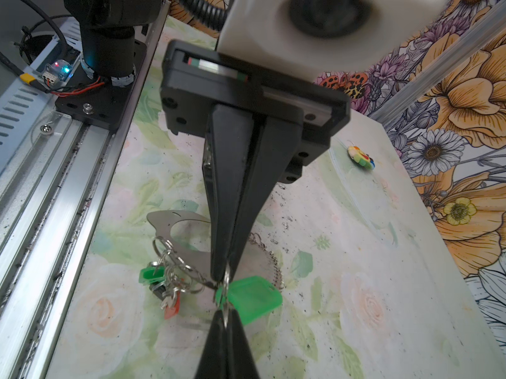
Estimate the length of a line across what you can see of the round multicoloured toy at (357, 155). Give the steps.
True span: about 7.1 cm
Edges: (348, 148), (373, 168)
Span in pixels = sqrt((373 - 348)^2 + (168 - 148)^2) = 32 px
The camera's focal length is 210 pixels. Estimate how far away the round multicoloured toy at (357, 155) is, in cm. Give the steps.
Distance from the camera = focal length * true span / span in pixels = 210 * 7.1 / 32 = 46.6 cm
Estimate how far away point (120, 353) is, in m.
0.179
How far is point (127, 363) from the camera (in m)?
0.177
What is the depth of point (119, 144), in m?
0.271
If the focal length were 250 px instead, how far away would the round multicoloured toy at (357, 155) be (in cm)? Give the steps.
Distance from the camera = focal length * true span / span in pixels = 250 * 7.1 / 32 = 55.5 cm
